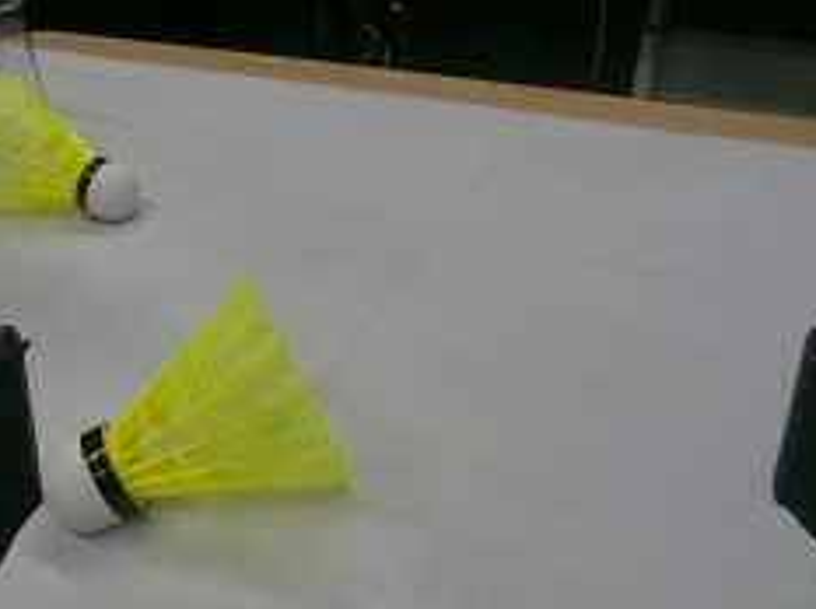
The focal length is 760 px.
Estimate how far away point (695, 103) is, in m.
1.48
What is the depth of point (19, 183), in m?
0.35
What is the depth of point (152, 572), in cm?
20.1
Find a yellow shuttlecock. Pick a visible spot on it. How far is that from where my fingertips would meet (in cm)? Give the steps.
Where the fingertips would meet: pixel (401, 391), depth: about 11.2 cm
Yellow shuttlecock: pixel (19, 162), depth: about 34.2 cm
Ahead = object depth - fingertip depth = 34.2 - 11.2 = 23.0 cm
Right of the fingertips: about -15.4 cm
Down from the fingertips: about -8.6 cm
Distance = sqrt(ahead^2 + right^2 + down^2) = sqrt(23.0^2 + (-15.4)^2 + (-8.6)^2) = 29.0 cm
